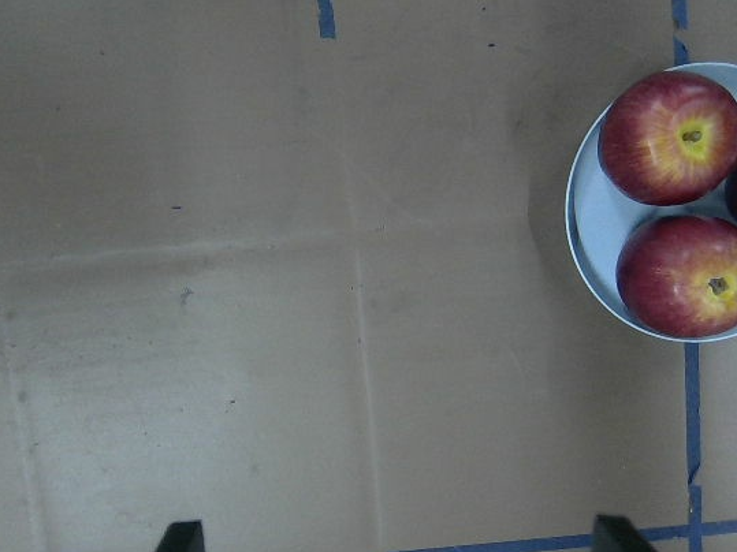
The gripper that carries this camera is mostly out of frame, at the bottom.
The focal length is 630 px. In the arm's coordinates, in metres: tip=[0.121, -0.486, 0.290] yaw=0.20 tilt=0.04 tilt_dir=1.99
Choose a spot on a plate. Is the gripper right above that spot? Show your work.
Plate: at (591, 238)
Going straight down, the gripper lands at: (369, 363)
Offset right in the image ≈ 0.153 m
Offset up in the image ≈ 0.086 m
Image right, in the arm's axes = (cos(yaw), sin(yaw)) = (cos(0.20), sin(0.20)) = (0.980, 0.199)
Image up, in the arm's axes = (-sin(yaw), cos(yaw)) = (-0.199, 0.980)
Move = offset right · image right + offset up · image up = 0.153 · (0.980, 0.199) + 0.086 · (-0.199, 0.980) = (0.133, 0.115) m
Target = tip + move = (0.121, -0.486) + (0.133, 0.115) = (0.254, -0.371) m
Length of the move = √(0.133² + 0.115²) = 0.176 m
Lined up (within 0.02 m)? 0.176 ≥ 0.02, so no
